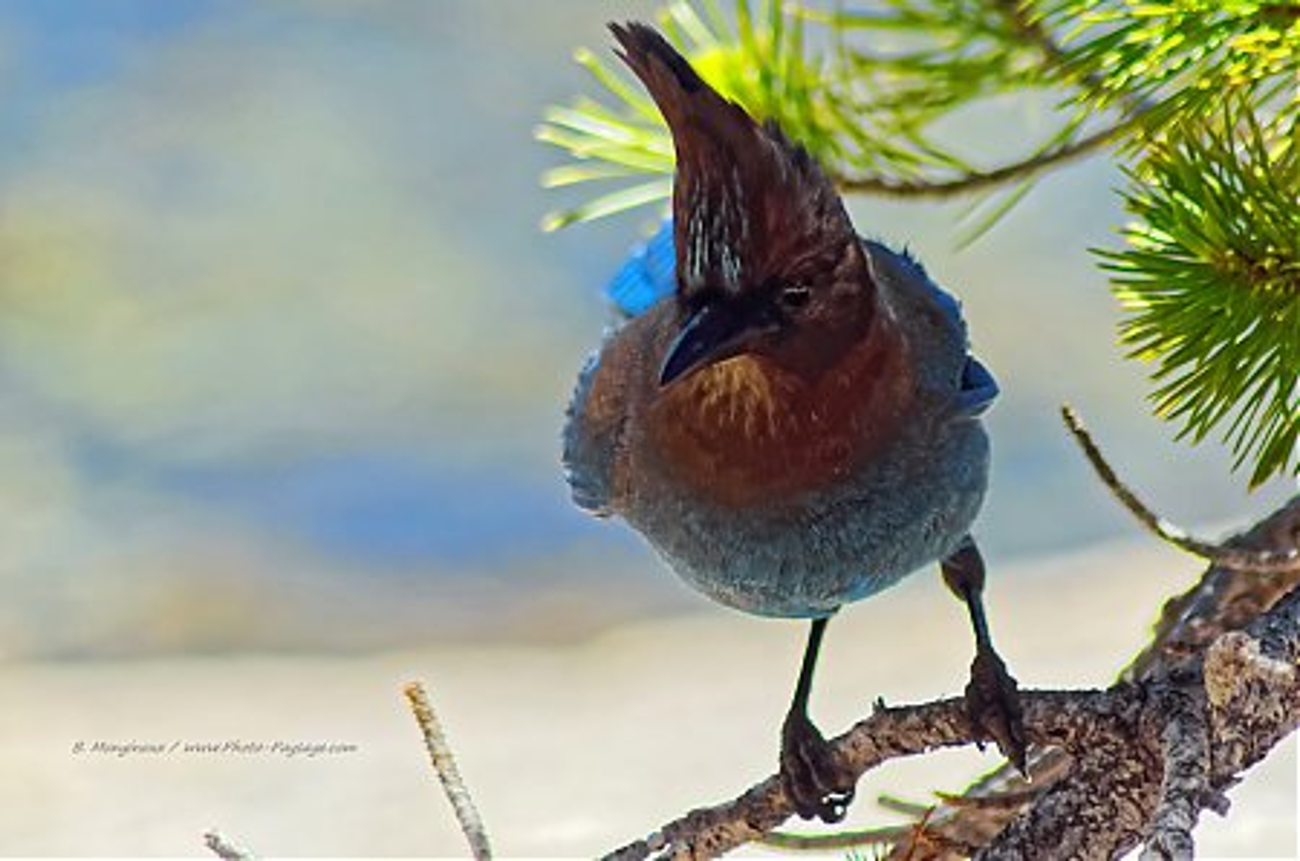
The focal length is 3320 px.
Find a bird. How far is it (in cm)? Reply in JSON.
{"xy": [784, 405], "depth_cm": 76.4}
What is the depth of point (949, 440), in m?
0.814
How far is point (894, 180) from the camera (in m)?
0.885
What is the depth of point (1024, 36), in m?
0.836
